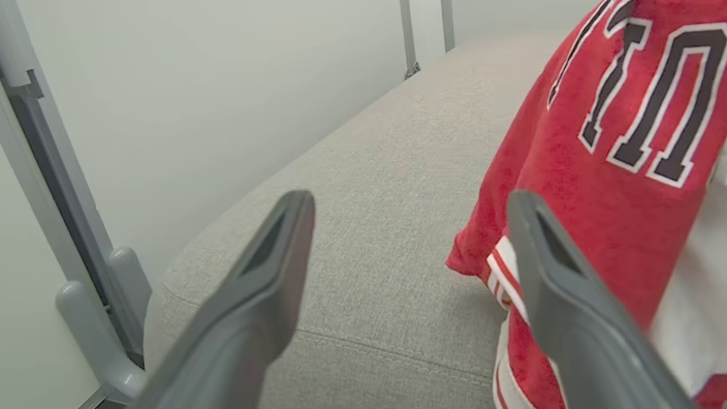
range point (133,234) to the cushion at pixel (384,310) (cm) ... 53
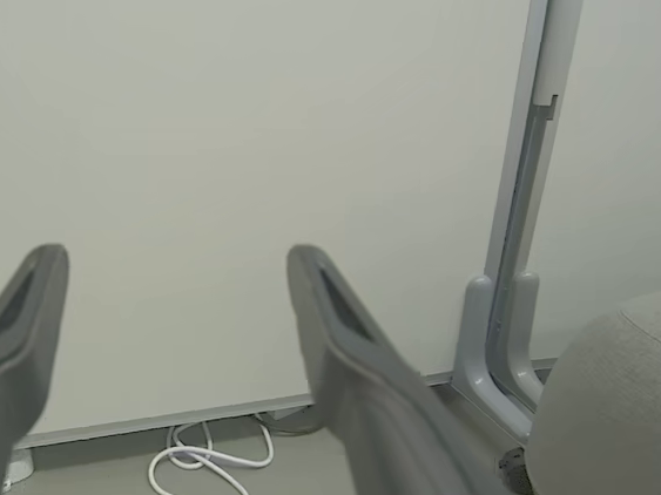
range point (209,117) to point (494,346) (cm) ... 60
